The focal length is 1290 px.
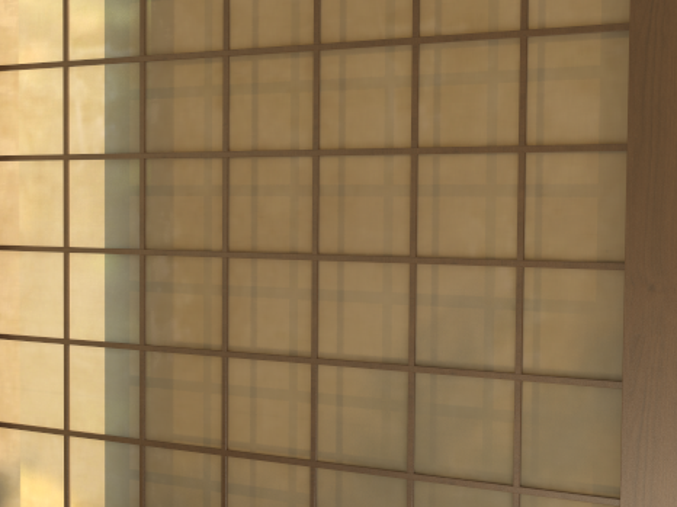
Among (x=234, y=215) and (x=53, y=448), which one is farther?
(x=53, y=448)

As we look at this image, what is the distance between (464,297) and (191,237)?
2.46 feet

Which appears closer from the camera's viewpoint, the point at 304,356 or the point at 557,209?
the point at 557,209

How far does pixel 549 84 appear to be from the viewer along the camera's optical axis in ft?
9.25

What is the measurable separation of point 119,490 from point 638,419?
1.42 meters

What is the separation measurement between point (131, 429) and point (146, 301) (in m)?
0.34

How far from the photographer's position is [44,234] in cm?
348

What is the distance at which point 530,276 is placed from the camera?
285cm

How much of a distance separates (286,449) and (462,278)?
0.63 m

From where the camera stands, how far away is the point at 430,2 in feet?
9.64

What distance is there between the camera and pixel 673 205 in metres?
2.61

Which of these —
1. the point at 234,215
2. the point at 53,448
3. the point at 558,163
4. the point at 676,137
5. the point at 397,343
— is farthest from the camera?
the point at 53,448

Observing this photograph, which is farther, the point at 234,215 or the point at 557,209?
the point at 234,215

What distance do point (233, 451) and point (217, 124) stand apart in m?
0.82

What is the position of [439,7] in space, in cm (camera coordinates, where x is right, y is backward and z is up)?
(23, -293, 55)

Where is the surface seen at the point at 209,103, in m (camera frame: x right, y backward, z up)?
(-0.32, -3.22, 0.38)

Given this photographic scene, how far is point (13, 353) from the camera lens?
3547 millimetres

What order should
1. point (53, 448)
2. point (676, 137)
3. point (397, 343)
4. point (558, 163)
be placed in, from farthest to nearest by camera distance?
point (53, 448) → point (397, 343) → point (558, 163) → point (676, 137)

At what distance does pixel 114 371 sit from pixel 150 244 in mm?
359

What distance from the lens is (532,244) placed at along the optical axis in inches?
112

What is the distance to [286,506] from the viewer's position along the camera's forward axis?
3.15 metres

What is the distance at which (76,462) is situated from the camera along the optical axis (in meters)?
3.46

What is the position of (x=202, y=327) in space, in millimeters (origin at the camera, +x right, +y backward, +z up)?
(-345, -3251, -188)
